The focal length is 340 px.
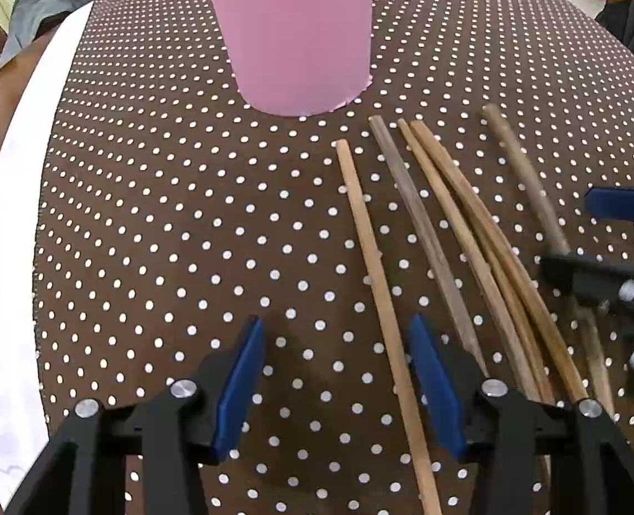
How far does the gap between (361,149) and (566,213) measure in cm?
10.9

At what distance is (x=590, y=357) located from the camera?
0.109m

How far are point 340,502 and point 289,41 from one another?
186 millimetres

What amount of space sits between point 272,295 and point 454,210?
84 mm

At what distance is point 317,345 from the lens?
12.5cm

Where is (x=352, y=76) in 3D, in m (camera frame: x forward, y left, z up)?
(0.156, -0.017, 0.092)

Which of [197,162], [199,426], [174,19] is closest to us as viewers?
[199,426]

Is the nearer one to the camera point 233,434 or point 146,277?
point 233,434

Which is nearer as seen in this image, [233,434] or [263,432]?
[233,434]

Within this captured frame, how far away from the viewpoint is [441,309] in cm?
12.6

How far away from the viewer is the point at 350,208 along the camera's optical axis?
0.146 meters

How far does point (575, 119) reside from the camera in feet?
0.523

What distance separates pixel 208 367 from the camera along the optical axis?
91mm

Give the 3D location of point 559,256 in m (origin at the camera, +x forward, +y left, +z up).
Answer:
(0.115, -0.099, -0.001)

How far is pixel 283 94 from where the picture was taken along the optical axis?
15.7 cm

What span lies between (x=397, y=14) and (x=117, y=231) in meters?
0.243

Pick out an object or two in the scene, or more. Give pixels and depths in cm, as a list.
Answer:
- brown dotted cloth [167, 209]: 15.4 cm
- pink cup [289, 14]: 11.4 cm

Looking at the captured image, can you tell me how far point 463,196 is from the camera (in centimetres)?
14.0
